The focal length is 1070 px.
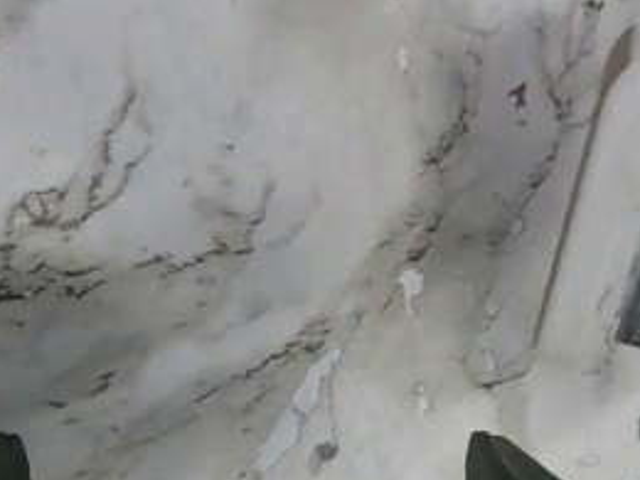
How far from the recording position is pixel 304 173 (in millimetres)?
183

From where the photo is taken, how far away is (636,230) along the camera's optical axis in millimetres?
174

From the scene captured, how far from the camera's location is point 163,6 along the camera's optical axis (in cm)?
15.6

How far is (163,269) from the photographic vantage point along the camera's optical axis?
16.5 centimetres

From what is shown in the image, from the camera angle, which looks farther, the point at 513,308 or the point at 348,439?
the point at 513,308

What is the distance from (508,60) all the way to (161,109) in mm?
87

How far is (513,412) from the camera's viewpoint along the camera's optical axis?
0.25 m

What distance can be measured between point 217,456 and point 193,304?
2.9cm

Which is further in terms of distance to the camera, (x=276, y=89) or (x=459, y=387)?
(x=459, y=387)

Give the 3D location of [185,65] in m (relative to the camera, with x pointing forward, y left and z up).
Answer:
(0.161, 0.020, 0.026)

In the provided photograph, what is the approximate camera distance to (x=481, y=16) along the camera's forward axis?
0.21 meters

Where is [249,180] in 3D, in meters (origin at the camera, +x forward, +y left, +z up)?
(0.174, 0.011, 0.009)

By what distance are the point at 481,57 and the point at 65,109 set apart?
0.09 metres

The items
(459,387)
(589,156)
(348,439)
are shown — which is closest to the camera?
(589,156)

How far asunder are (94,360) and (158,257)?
0.061 ft

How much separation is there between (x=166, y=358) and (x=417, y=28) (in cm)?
7.6

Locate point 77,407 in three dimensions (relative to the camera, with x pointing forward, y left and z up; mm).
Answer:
(157, 36, -25)

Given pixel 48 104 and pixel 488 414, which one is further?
pixel 488 414

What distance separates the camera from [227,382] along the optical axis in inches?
7.04

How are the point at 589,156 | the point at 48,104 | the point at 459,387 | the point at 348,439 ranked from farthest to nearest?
the point at 459,387, the point at 348,439, the point at 589,156, the point at 48,104

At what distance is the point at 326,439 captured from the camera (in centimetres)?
20.0

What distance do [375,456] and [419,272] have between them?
38mm

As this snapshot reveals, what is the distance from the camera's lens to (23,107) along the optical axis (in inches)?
5.61
